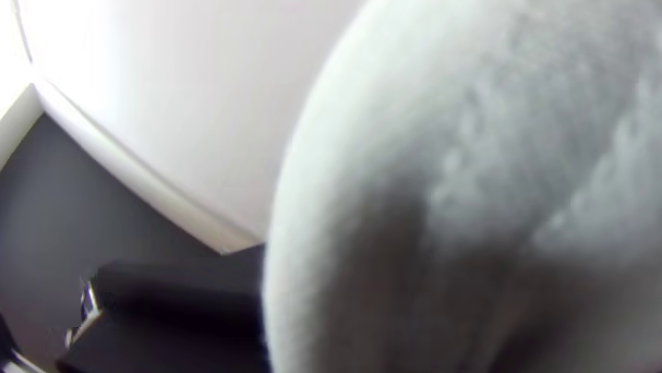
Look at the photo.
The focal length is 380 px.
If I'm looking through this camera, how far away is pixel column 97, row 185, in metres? 1.52
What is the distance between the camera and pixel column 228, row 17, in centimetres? 42
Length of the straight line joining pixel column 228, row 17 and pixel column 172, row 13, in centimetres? 11
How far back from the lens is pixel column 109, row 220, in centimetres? 152
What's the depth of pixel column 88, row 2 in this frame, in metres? 0.54
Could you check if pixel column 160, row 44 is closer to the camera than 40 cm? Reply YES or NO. NO
